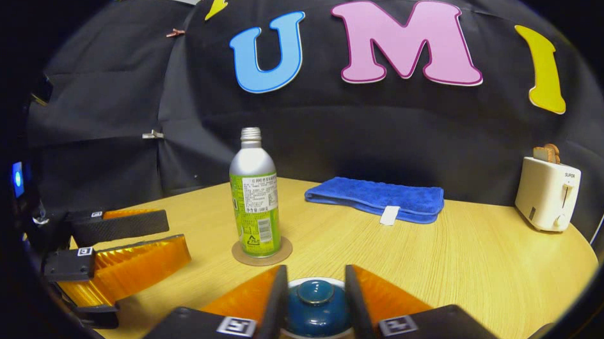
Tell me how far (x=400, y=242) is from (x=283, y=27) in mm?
774

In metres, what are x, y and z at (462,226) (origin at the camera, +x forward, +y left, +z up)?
(0.315, -0.334, -0.131)

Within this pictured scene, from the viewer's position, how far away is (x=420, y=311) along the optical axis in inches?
2.43

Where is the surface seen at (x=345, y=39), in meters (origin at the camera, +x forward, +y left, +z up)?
(0.465, -0.115, 0.425)

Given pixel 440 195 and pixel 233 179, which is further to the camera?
pixel 440 195

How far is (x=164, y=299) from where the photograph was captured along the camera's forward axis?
0.155 meters

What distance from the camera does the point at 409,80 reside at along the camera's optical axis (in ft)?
1.383

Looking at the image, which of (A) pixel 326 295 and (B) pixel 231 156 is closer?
(A) pixel 326 295

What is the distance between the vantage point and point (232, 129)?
859 mm

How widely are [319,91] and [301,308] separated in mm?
605

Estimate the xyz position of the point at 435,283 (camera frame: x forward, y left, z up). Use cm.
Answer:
(17.8, -16.5, -16.0)

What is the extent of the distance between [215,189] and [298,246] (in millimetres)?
496

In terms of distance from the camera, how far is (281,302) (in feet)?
0.316

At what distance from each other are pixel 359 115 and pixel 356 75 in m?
0.132

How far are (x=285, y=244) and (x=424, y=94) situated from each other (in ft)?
1.625

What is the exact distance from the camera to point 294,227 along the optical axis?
0.390 m

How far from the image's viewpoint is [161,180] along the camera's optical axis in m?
0.895

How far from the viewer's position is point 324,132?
628 mm

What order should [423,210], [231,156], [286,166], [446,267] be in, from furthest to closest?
1. [231,156]
2. [286,166]
3. [423,210]
4. [446,267]

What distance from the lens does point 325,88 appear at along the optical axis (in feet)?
1.853

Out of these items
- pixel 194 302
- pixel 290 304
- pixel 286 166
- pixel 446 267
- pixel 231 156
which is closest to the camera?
pixel 290 304

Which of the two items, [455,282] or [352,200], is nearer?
[455,282]

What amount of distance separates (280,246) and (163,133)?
94.5 cm
